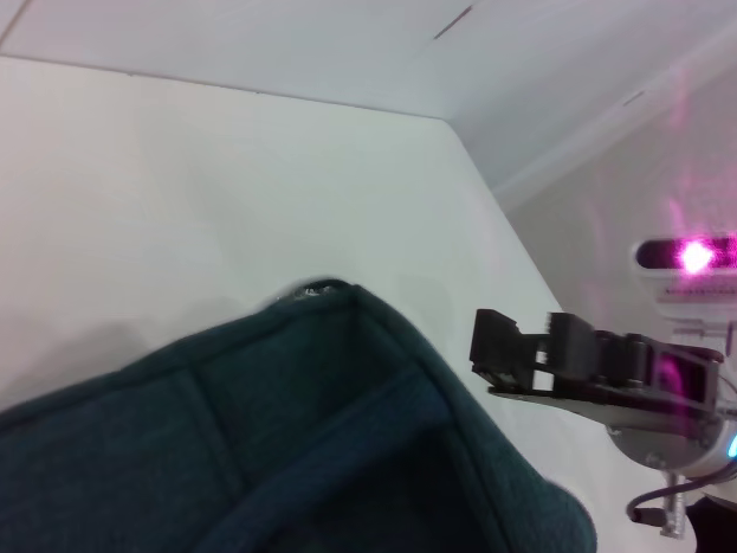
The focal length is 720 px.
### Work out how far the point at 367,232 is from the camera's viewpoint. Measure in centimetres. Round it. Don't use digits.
sixty-two centimetres

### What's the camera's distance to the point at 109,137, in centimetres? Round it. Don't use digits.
forty-four centimetres

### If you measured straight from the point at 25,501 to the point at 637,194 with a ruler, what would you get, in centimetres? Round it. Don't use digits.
one hundred forty-three centimetres

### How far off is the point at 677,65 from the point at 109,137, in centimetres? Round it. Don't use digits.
one hundred one centimetres

